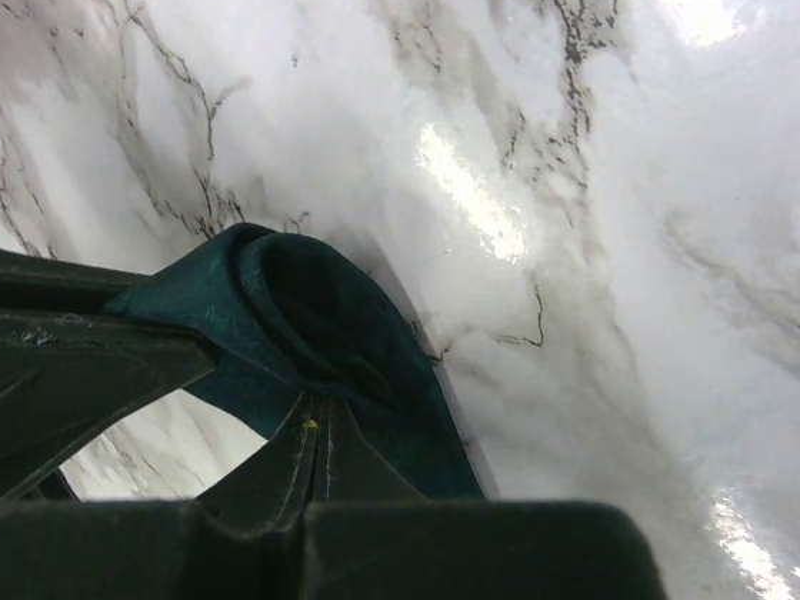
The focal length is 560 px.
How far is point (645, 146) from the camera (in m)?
0.11
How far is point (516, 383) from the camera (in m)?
0.14
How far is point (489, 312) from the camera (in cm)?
13.5
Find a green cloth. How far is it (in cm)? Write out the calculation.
Pixel: (300, 322)
Edge pixels: (170, 266), (458, 437)
Span in pixels = √((458 − 170)² + (437 − 266)²) = 335 px
Actual span ≈ 8.5 cm
Distance from the camera = focal length × actual span ÷ span in pixels = 560 × 8.5 ÷ 335 = 14.2 cm
